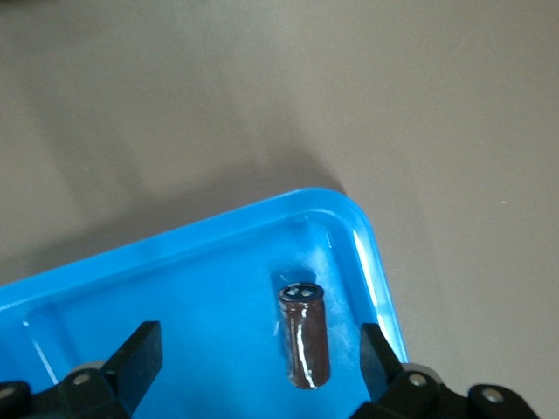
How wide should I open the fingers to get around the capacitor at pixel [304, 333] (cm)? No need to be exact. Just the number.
3

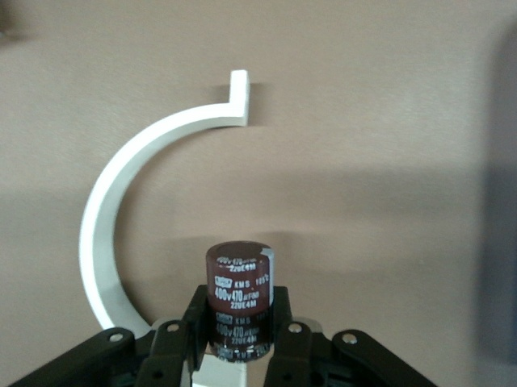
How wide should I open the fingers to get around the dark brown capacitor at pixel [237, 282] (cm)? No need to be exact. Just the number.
3

